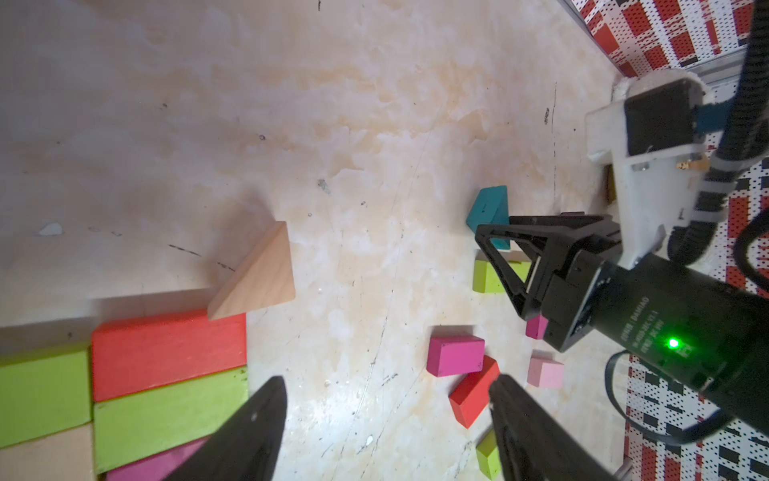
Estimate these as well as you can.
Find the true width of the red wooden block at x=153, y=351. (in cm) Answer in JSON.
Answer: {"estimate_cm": 3.2}
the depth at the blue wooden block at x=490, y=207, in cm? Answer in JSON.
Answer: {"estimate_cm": 25.2}
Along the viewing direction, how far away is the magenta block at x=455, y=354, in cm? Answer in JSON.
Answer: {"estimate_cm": 24.2}
